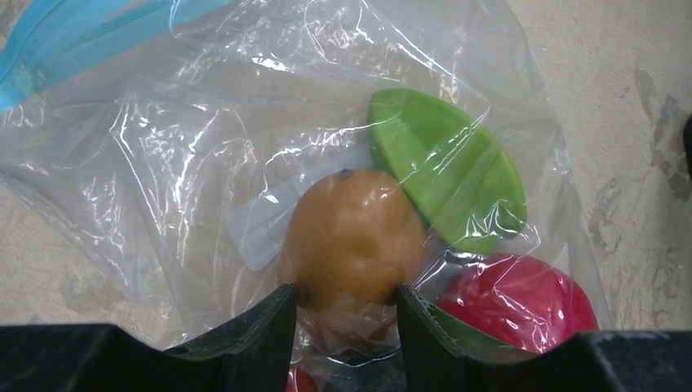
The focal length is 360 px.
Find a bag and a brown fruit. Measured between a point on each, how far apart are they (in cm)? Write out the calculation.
Bag: at (188, 106), depth ≈ 18.7 cm
Brown fruit: at (354, 242), depth ≈ 13.1 cm
Gap in the image plane ≈ 10.9 cm
Depth gap = 18.7 - 13.1 = 5.6 cm
Total distance = sqrt(gap in the image plane^2 + depth gap^2) = sqrt(10.9^2 + 5.6^2) = 12.3 cm
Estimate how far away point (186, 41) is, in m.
0.187
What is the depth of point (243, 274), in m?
0.191
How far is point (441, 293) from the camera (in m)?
0.154
